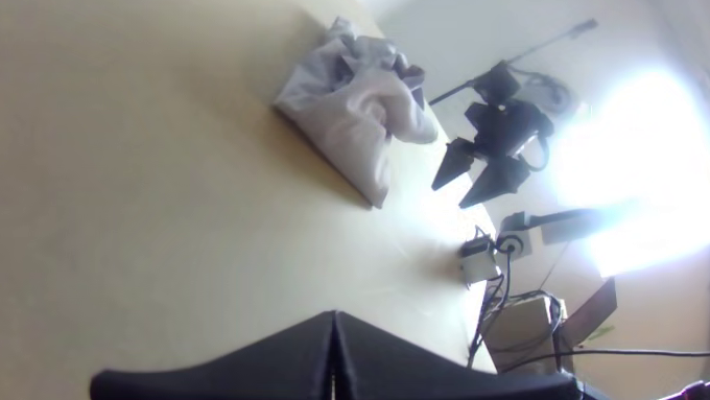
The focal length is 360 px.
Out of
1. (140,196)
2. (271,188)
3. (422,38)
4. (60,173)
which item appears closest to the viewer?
(60,173)

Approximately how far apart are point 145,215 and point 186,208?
3.6cm

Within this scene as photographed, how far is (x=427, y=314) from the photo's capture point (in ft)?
1.566

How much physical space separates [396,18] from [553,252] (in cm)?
143.1

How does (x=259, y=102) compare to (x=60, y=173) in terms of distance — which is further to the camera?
(x=259, y=102)

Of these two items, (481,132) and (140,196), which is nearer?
(140,196)

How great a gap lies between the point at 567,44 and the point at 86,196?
5.142 feet

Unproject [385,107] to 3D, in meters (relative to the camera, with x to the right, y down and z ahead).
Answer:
(0.039, -0.116, 0.440)

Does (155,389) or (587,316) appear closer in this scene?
(155,389)

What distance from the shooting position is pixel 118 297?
0.191 m

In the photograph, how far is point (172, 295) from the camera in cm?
22.3

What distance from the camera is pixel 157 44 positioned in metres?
0.288

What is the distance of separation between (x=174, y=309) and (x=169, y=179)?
0.335 feet

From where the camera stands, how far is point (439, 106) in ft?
5.011

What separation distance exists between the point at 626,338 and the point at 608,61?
1.891m

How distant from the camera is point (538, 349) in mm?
918

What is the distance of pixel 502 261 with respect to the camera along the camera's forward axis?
0.613 metres

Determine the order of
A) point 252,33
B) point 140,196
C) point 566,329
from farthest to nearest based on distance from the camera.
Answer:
point 566,329
point 252,33
point 140,196

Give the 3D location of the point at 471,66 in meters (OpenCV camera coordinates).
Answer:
(0.542, -0.623, 1.533)

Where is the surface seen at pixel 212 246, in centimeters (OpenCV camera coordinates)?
(-11.2, 3.6, 26.5)

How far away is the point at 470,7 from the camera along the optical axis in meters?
1.425

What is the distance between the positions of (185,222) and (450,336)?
16.63 inches

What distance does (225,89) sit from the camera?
1.116 feet
